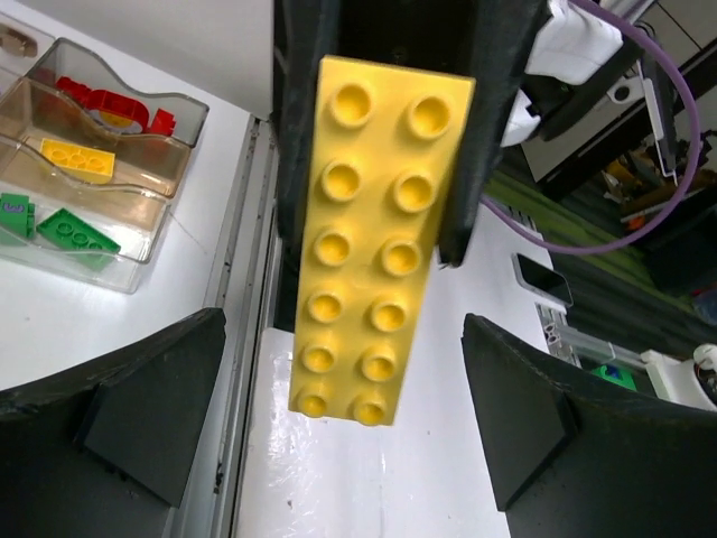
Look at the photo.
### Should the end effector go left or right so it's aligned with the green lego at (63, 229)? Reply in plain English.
Relative to the gripper, the green lego at (63, 229) is on the left.

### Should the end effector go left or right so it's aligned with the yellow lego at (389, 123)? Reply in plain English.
Relative to the gripper, the yellow lego at (389, 123) is on the right.

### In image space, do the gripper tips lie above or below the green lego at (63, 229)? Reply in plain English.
In the frame, the gripper tips are below the green lego at (63, 229).

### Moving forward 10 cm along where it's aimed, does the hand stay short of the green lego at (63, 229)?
Yes.

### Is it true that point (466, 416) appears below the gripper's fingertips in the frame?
Yes.

